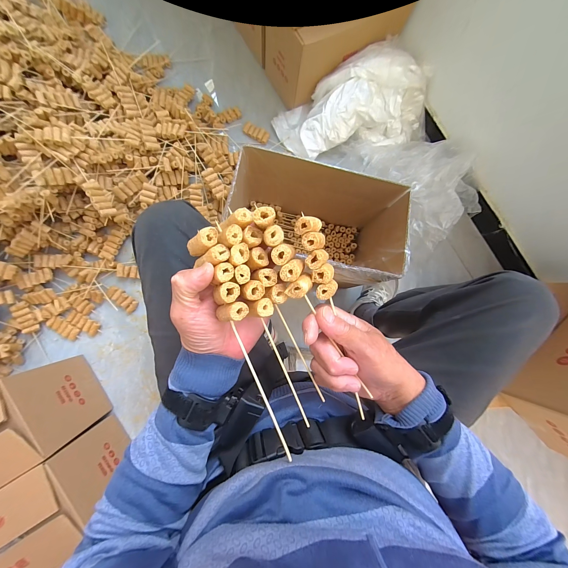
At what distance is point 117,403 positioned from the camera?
0.73 meters

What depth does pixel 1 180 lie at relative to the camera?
563 mm

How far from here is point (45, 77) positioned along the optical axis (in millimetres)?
687

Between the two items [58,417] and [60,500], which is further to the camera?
[58,417]

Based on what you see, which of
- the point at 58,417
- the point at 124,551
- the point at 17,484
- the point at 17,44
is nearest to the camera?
the point at 124,551

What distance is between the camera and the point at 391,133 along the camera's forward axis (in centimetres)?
80.2

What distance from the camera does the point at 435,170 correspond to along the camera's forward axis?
70.3cm

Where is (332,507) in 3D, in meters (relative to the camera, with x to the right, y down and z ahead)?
(0.044, 0.204, 0.222)

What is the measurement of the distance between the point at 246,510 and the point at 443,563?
0.16 metres

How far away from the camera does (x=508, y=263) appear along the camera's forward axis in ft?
2.71

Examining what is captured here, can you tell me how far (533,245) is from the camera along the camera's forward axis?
0.94 metres

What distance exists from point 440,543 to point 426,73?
1057 millimetres

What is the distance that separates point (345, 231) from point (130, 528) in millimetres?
757

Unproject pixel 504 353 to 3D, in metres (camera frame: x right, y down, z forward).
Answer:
(0.309, 0.097, 0.340)

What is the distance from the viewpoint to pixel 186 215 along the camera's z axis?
1.203ft

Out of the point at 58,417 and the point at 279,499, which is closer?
the point at 279,499

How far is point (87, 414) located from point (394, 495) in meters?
0.76

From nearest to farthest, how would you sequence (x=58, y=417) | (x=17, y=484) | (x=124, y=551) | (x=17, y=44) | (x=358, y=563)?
(x=358, y=563), (x=124, y=551), (x=17, y=484), (x=58, y=417), (x=17, y=44)

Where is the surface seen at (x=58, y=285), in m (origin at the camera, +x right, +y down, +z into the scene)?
(-0.674, 0.005, 0.727)

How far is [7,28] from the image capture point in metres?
0.67

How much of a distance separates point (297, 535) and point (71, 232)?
0.91m

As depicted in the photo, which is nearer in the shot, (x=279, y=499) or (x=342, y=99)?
(x=279, y=499)

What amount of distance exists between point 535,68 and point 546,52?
0.03 metres
